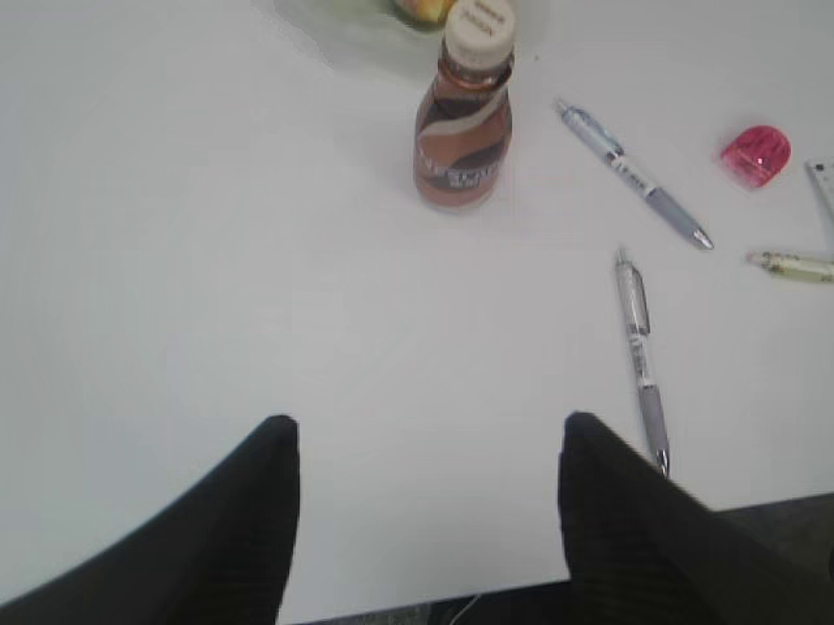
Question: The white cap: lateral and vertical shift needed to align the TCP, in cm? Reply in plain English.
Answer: Before approaching the white cap, the arm must first move 2.3 centimetres right and 8.1 centimetres up.

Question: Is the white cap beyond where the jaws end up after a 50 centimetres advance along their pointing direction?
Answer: No

